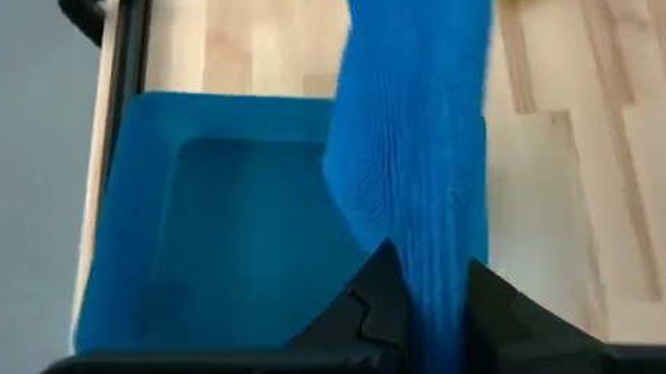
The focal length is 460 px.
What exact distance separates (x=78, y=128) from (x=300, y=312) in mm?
1237

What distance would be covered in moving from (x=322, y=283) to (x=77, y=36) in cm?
140.7

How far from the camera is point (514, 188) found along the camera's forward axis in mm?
355

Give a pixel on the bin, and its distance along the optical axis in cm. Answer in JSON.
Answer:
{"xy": [199, 196], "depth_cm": 38.3}

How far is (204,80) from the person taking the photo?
0.414 metres

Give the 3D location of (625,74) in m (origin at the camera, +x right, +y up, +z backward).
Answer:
(0.248, 0.095, -0.366)

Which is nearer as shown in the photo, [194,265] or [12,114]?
[194,265]

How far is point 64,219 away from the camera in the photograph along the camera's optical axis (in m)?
1.291

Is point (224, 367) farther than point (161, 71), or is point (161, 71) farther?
point (161, 71)

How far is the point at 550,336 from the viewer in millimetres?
58

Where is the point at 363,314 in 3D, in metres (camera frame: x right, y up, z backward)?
(0.005, -0.018, -0.067)

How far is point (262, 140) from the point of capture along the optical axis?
1.270ft

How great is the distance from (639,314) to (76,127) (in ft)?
4.667

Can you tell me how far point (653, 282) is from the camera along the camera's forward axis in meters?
0.324

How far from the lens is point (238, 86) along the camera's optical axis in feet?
1.340

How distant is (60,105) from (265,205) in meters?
1.255

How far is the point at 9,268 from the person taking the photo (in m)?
1.278

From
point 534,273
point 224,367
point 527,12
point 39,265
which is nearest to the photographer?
point 224,367
